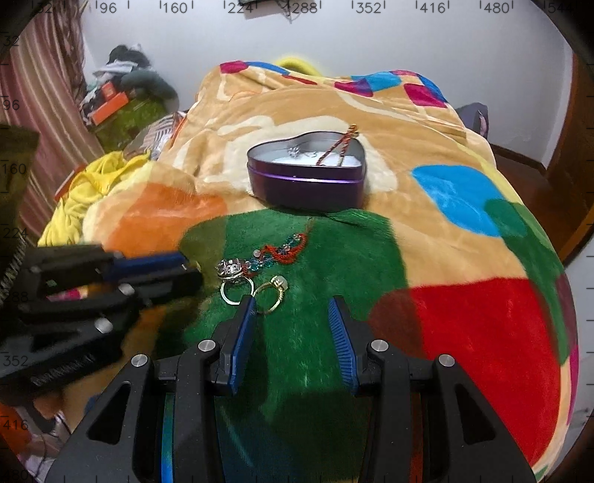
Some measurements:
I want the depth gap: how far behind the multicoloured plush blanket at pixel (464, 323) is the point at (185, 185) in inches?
Roughly 4.6 inches.
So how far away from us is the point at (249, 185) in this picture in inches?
Roughly 7.8 inches.
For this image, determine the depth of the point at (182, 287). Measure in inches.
Roughly 4.6 inches.
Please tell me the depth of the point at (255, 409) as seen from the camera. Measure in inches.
Roughly 3.3 inches.
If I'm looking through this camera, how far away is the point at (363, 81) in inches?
Roughly 21.2 inches.
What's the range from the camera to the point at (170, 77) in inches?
Roughly 45.5 inches.
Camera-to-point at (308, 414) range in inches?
Roughly 3.2 inches.
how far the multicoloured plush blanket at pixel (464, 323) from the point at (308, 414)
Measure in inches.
Roughly 3.6 inches.
